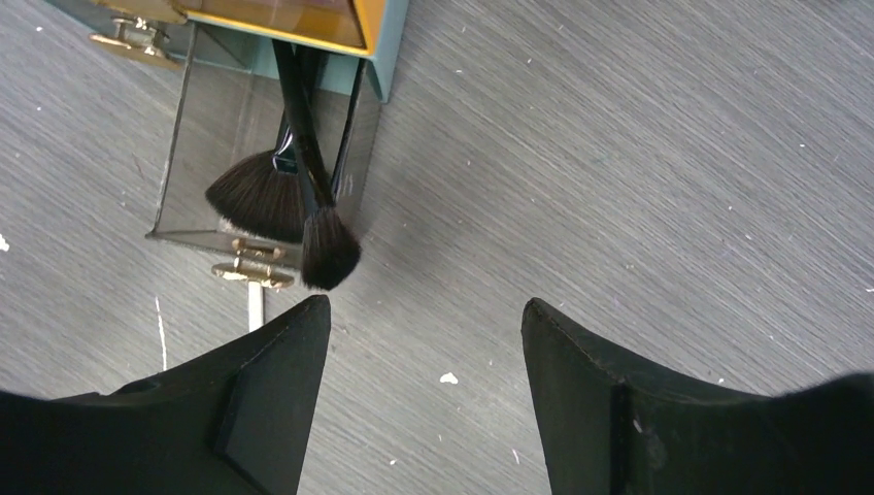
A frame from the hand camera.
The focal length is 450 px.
- What lateral correction lines the TCP up with the thin black-handled brush seen at 332,248 in cm?
- left 3.8 centimeters
- Tell me whether the jaws would still fall short of the thin black-handled brush seen at 332,248 once pushed 5.5 centimeters along their axis.
- no
